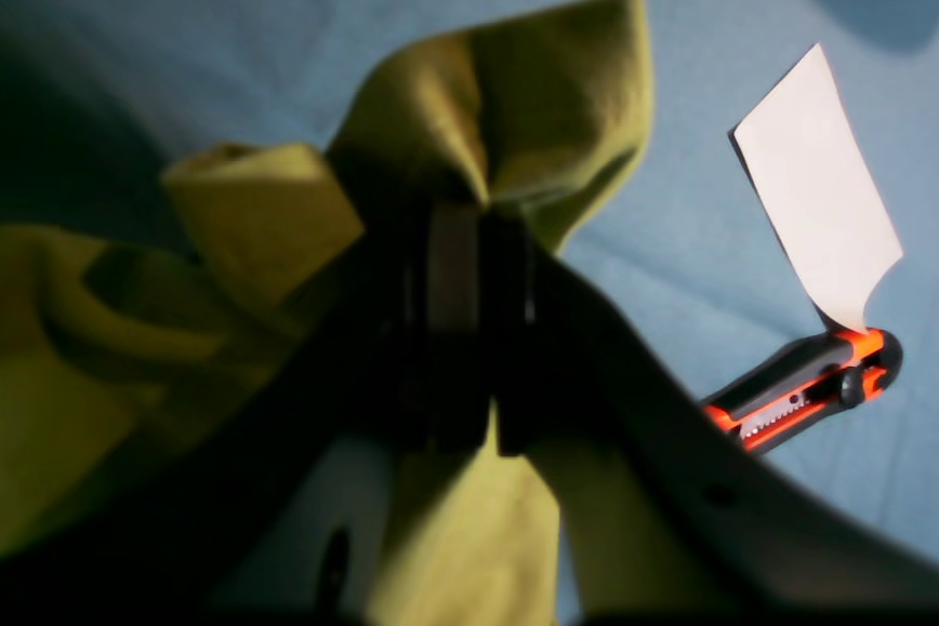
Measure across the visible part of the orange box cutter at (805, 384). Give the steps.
Physical size ≈ 3.9 cm
Opposite edges: (786, 346), (822, 418)
Size in pixels = √((822 - 786)² + (418 - 346)²) = 80 px
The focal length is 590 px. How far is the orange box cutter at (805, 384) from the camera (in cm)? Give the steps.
Distance = focal length · physical size / size in pixels = 590 · 3.9 / 80 = 28.8 cm
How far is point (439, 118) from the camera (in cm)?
10.7
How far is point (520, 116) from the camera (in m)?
0.109
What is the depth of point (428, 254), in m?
0.096
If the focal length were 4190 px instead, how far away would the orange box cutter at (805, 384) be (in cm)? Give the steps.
Distance = focal length · physical size / size in pixels = 4190 · 3.9 / 80 = 204.3 cm
